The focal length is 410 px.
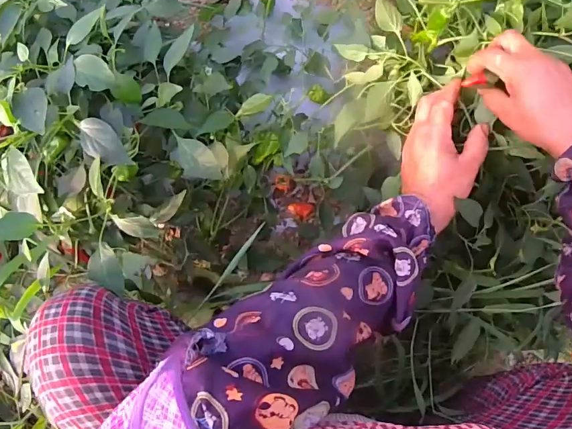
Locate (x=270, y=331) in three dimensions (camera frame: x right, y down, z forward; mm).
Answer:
(-13, 87, 298)

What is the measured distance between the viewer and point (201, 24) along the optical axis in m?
0.618

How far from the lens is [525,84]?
0.983 feet

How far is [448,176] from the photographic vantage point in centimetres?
36.7

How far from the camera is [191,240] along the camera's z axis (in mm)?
529

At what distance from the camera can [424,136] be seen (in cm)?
37.4

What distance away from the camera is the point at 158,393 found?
18.1 centimetres

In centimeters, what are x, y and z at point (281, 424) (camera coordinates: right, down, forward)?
(-0.7, 13.8, 24.8)

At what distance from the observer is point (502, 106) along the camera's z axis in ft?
1.088

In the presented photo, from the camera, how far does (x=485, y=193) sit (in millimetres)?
507

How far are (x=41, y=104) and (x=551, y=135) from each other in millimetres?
424

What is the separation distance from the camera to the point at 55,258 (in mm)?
433

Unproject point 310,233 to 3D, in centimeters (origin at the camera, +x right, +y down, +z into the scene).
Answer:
(3.7, 2.8, 63.3)
